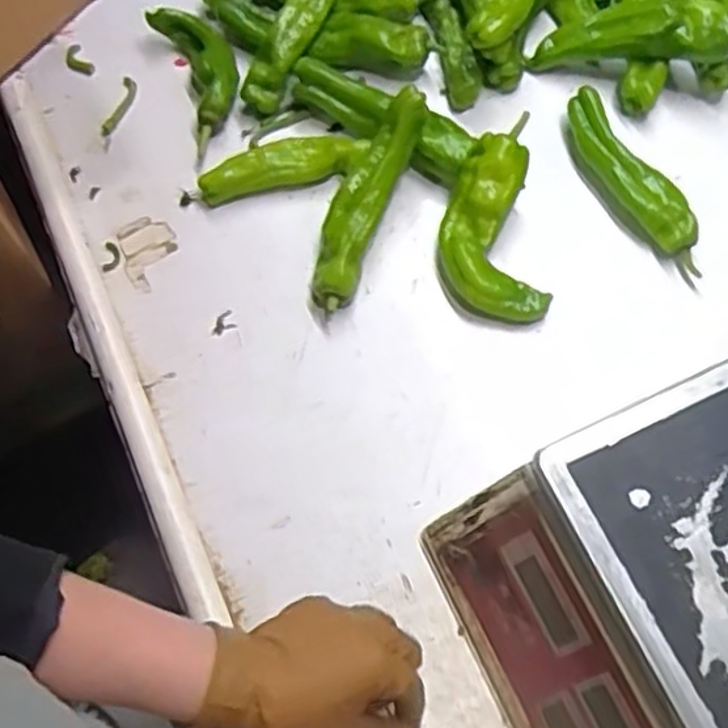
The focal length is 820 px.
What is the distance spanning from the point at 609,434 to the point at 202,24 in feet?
1.616

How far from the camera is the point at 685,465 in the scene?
46.9 cm

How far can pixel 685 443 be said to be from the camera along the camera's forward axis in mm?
474

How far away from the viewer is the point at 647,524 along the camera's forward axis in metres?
0.459

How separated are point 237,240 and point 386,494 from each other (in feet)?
0.770

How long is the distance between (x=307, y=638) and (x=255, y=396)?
199mm

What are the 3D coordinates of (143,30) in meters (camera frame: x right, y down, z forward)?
(-0.192, -0.290, 0.709)

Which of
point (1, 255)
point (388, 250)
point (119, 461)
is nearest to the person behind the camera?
point (1, 255)

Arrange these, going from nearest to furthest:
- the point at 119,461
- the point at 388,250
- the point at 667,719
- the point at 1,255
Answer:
1. the point at 667,719
2. the point at 1,255
3. the point at 388,250
4. the point at 119,461

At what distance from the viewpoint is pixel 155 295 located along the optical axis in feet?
2.078

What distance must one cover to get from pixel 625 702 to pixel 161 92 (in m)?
0.581

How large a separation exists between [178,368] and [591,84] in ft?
1.355

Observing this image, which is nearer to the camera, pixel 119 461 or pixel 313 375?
pixel 313 375

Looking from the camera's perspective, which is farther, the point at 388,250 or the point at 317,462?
the point at 388,250

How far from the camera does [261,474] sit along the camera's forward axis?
0.578 metres

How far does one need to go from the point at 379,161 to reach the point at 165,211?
0.177m

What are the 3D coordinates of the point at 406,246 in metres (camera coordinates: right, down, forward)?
(0.034, -0.093, 0.644)

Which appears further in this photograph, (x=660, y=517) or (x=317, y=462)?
(x=317, y=462)

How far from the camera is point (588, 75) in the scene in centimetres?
68.8

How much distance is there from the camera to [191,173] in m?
0.667

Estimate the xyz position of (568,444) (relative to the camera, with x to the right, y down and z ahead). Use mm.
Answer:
(120, 47, 479)

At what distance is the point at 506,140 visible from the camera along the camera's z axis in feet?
1.982

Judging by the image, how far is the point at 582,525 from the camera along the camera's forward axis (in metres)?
0.464
